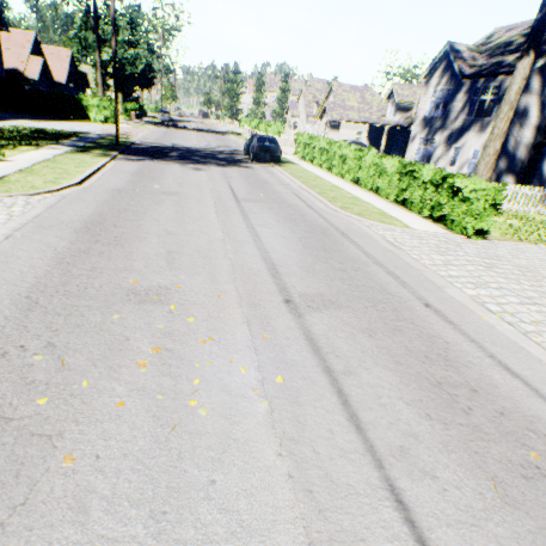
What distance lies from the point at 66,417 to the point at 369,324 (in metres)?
4.44

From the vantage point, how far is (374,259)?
30.5 ft

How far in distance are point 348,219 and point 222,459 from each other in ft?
35.3

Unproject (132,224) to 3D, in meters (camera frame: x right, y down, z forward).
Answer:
(-3.48, -1.19, 9.39)

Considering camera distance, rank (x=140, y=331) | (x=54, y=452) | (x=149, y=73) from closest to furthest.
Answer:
(x=54, y=452) → (x=140, y=331) → (x=149, y=73)

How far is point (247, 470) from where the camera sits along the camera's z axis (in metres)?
3.25

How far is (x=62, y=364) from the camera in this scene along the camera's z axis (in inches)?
164

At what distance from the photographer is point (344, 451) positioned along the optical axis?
3615 millimetres

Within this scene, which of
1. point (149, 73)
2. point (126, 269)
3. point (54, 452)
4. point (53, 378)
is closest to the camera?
point (54, 452)

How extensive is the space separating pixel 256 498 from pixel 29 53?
5230 cm

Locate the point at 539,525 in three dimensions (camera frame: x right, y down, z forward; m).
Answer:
(2.23, 2.12, 3.16)

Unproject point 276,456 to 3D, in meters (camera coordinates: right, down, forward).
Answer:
(0.03, 1.70, 3.43)

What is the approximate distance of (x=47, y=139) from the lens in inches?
867

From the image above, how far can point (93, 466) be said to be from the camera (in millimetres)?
3055

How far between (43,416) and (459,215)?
1295 cm

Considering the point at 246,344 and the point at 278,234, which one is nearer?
the point at 246,344

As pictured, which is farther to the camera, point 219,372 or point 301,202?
point 301,202

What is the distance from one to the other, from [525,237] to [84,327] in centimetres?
1509

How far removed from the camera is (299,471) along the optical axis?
131 inches

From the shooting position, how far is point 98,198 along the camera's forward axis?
11206 mm

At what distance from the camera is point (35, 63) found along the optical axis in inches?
1614

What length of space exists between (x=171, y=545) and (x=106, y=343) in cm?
272

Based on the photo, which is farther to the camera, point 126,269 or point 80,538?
point 126,269
